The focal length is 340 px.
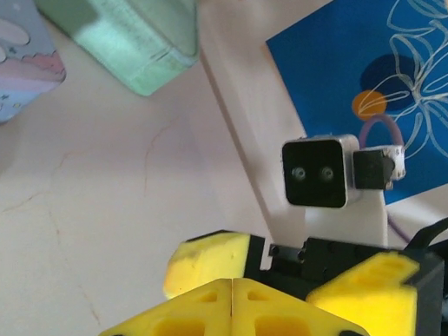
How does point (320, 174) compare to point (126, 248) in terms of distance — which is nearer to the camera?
point (320, 174)

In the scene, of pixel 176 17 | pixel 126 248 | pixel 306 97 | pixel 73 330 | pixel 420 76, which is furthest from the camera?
pixel 306 97

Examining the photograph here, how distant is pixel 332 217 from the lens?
0.669 ft

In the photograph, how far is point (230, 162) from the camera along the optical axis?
2.110ft

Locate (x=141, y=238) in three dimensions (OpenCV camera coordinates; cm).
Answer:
(-8.7, 7.4, 36.0)

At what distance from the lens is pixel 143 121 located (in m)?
0.45

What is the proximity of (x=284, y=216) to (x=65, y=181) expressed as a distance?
0.51 m

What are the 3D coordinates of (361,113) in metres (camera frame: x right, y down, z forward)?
(0.271, -0.106, 0.666)

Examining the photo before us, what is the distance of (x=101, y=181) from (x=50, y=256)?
9.7 centimetres

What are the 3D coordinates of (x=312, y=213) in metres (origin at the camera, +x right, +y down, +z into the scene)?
(0.056, 0.028, 0.212)

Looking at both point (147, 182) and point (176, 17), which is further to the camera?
point (176, 17)

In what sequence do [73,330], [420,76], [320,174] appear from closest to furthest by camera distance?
[320,174], [73,330], [420,76]

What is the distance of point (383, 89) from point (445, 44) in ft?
0.41

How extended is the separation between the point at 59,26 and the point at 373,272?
1.303 ft

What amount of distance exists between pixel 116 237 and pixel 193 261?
18.6 centimetres

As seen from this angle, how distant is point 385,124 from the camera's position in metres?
0.65

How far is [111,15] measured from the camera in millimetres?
374

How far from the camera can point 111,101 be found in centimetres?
41.2

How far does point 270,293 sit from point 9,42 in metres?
0.24

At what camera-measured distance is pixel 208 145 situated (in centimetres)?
59.2

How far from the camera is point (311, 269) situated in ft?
0.64

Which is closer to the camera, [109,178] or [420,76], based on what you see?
[109,178]

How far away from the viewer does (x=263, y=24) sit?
0.75 m
